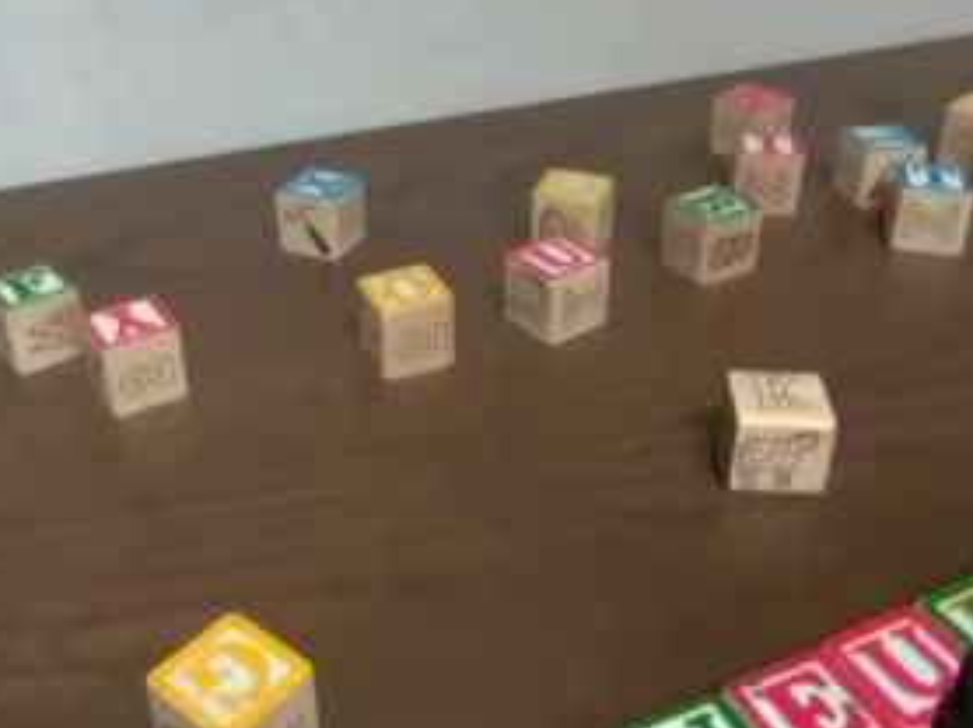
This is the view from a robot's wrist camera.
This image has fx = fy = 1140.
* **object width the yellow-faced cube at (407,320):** 3.4 centimetres
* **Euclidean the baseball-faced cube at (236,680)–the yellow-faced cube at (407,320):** 17.7 centimetres
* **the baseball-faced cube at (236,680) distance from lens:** 27.3 centimetres
